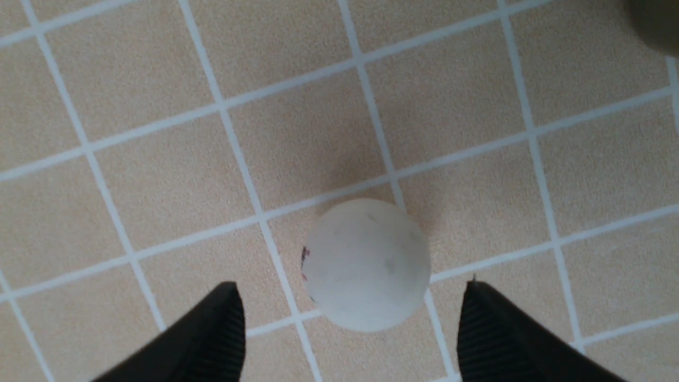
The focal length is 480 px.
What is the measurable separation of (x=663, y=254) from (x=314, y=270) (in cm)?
12.3

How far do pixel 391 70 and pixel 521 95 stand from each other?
4.3cm

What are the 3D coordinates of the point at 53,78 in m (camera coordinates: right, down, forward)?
(-0.093, -0.039, 0.156)

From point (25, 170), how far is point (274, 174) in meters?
0.08

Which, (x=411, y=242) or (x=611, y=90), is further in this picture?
(x=611, y=90)

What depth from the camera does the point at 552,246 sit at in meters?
0.17

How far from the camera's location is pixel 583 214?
16.4cm

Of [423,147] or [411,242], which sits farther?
[423,147]

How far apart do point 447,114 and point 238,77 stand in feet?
0.23

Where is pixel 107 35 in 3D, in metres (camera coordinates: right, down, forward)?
(-0.074, -0.052, 0.153)

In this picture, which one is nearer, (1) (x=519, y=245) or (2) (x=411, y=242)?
(2) (x=411, y=242)

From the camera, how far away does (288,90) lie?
0.16 metres

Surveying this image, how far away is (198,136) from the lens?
0.16 m

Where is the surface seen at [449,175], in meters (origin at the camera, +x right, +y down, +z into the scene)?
(0.036, -0.007, 0.162)

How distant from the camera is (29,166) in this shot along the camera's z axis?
0.16 metres

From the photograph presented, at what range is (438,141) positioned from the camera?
0.522 feet

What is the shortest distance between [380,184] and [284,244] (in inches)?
1.55

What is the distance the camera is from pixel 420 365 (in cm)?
17.6

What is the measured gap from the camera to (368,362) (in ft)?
0.58

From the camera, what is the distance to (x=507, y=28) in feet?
0.50

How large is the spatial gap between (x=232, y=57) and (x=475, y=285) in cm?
10.2
